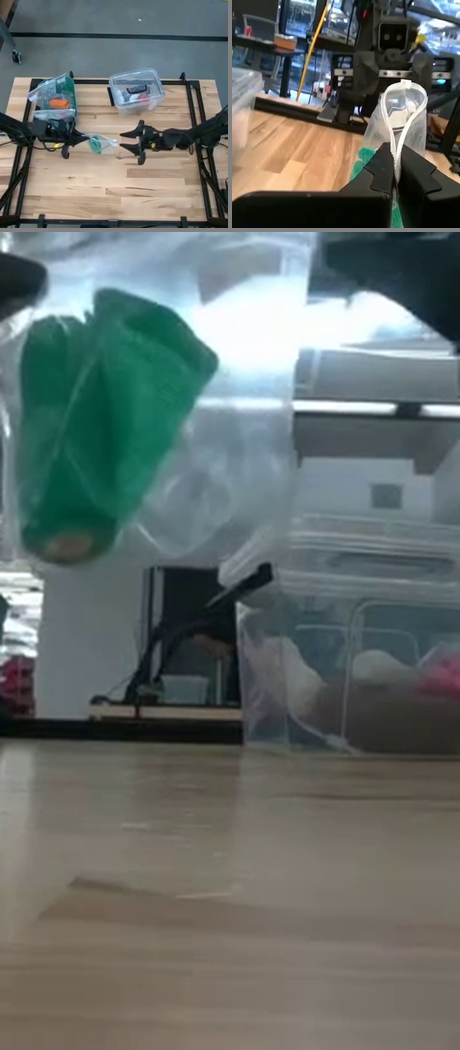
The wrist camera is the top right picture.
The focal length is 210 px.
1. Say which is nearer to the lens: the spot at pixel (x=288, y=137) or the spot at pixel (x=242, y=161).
spot at pixel (x=242, y=161)
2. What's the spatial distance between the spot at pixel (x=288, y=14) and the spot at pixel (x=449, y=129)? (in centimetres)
332.6
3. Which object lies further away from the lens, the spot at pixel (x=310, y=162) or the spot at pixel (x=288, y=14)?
spot at pixel (x=288, y=14)
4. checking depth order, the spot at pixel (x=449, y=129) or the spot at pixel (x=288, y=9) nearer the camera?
spot at pixel (x=449, y=129)
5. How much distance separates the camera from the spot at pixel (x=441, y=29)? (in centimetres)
309.1
